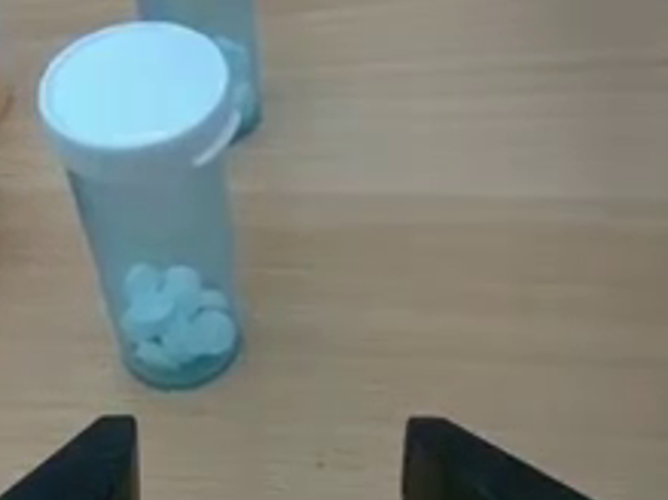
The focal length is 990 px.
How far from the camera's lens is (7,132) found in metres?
0.210

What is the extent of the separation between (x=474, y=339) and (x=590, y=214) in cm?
3.8

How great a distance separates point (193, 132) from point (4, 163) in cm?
9.2

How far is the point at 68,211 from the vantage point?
0.638 feet

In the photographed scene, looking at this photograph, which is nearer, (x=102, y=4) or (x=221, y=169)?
(x=221, y=169)

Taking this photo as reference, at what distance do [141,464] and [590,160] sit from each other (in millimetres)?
108

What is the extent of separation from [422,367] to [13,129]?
0.105m

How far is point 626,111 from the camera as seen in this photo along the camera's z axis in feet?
0.706

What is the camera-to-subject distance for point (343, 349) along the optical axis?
17.4cm

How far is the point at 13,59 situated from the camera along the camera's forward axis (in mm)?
226

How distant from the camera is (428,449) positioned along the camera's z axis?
0.099m

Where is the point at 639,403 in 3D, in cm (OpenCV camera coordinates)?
(4.8, 2.5, 16.8)

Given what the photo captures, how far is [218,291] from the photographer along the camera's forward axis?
6.27 inches

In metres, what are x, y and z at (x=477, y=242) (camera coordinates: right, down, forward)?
(0.026, -0.001, 0.191)

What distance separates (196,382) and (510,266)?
2.41 inches

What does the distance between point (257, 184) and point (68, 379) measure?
0.187 feet

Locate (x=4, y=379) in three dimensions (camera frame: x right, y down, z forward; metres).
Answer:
(-0.059, 0.023, 0.168)

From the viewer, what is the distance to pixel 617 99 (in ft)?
0.713

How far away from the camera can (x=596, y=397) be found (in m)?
0.168
